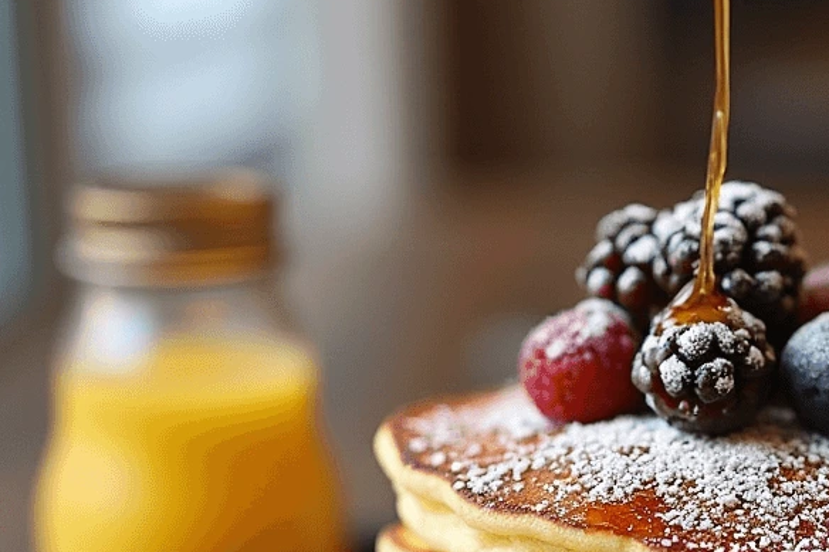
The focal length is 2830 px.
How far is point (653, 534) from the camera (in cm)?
37.3
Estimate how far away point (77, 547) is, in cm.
53.2
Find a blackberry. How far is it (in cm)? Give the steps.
Position in the image: (736, 251)
Opposite edges: (660, 214), (799, 284)
Size in pixels = sqrt((799 - 660)**2 + (284 - 214)**2) = 156 px
Actual size ~ 2.2 cm
Depth = focal length * actual size / size in pixels = 2830 * 2.2 / 156 = 39.9 cm
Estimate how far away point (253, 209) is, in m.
0.52
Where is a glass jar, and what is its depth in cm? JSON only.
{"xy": [182, 419], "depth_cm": 52.6}
